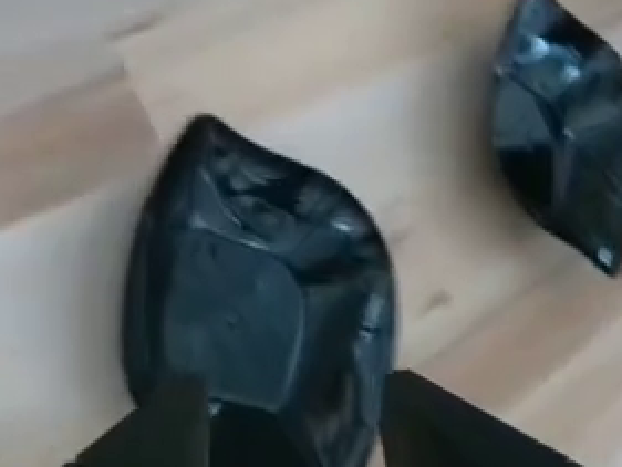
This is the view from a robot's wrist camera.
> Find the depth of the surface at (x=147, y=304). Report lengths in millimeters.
178 millimeters
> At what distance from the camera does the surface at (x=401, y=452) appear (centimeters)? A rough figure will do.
10 centimeters
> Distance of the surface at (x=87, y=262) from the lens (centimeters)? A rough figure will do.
19 centimeters
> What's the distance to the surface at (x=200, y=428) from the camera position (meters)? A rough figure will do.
0.09 meters
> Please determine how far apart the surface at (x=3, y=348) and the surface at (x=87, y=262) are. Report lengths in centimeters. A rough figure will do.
3 centimeters
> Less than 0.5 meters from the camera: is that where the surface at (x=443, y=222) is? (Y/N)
Y
